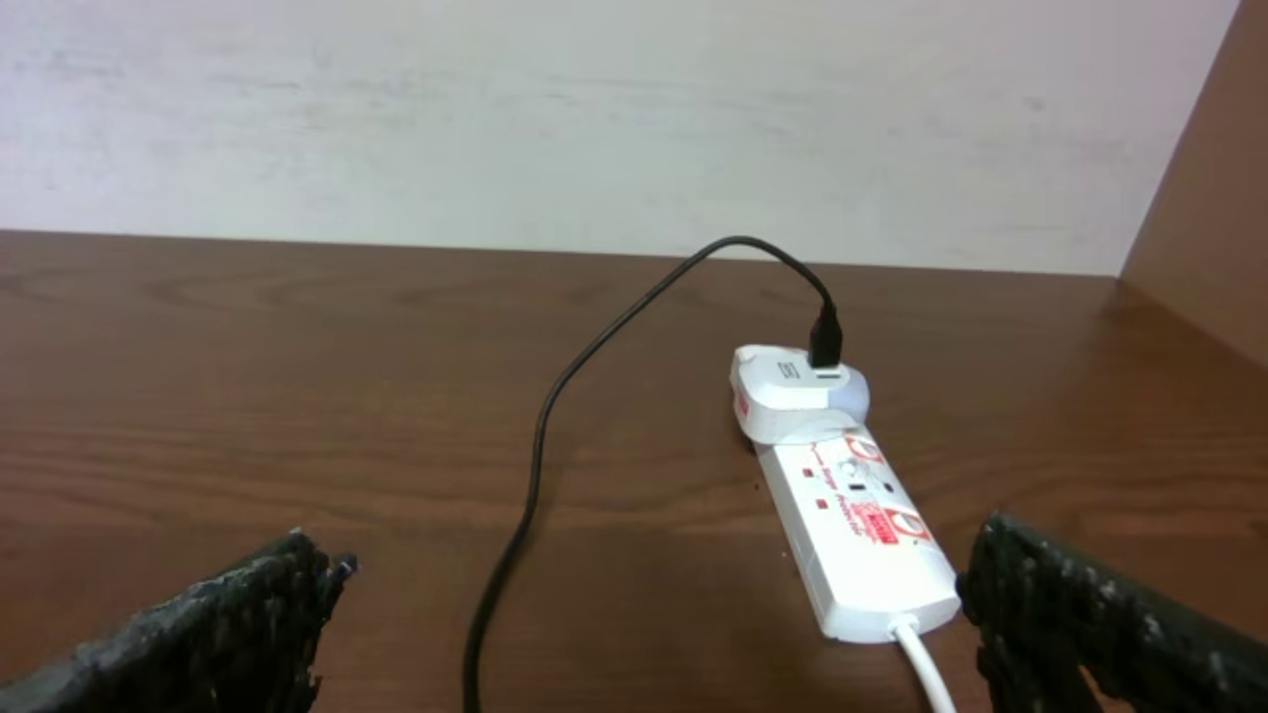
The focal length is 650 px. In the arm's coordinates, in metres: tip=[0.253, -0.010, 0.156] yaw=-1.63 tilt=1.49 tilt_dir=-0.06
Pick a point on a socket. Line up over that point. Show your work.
Socket: pixel (856, 537)
Spot straight below the gripper: below the picture
Error right in the picture ≈ 0.113 m
Error up in the picture ≈ 0.154 m
Picture right, in the arm's axes = (cos(yaw), sin(yaw)) = (cos(-1.63), sin(-1.63)) = (-0.059, -0.998)
Picture up, in the arm's axes = (-sin(yaw), cos(yaw)) = (0.998, -0.059)
Move = error right · picture right + error up · picture up = 0.113 · (-0.059, -0.998) + 0.154 · (0.998, -0.059) = (0.147, -0.122) m
Target = tip + move = (0.253, -0.010) + (0.147, -0.122) = (0.400, -0.132) m
Length of the move = √(0.147² + (-0.122)²) = 0.191 m
Already lined up (within 0.02 m)? 0.191 ≥ 0.02, so no
